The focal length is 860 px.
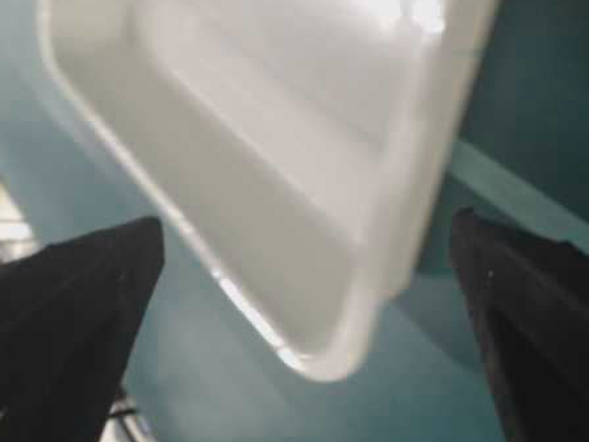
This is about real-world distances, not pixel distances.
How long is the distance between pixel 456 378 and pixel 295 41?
139mm

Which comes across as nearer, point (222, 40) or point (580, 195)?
point (580, 195)

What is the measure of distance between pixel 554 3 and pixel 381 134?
8.4 centimetres

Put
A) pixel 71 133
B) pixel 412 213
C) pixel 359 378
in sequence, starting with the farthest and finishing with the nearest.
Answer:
1. pixel 71 133
2. pixel 359 378
3. pixel 412 213

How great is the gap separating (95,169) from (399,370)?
30.3 cm

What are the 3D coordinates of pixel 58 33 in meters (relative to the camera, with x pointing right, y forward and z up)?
(-0.127, 0.459, 0.101)

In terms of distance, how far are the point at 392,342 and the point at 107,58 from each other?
0.241 metres

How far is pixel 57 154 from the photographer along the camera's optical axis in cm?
60.3

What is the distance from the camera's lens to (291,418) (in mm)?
372

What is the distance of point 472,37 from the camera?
23.7cm

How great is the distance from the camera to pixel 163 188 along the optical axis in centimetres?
36.7

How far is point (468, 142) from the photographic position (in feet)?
0.835

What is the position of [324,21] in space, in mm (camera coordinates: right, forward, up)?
(11, 308, 72)

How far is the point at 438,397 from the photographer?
0.287 metres

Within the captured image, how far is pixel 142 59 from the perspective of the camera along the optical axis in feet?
1.455

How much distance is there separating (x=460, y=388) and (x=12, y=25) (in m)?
0.497

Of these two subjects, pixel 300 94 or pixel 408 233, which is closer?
pixel 408 233

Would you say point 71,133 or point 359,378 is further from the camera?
point 71,133

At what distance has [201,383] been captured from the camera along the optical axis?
17.57 inches

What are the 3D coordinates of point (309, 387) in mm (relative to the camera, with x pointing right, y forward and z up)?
(6, 355, -69)

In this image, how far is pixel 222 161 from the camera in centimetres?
37.5

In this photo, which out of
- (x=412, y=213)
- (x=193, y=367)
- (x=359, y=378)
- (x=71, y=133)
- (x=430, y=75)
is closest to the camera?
(x=430, y=75)

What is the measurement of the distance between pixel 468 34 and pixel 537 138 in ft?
0.110
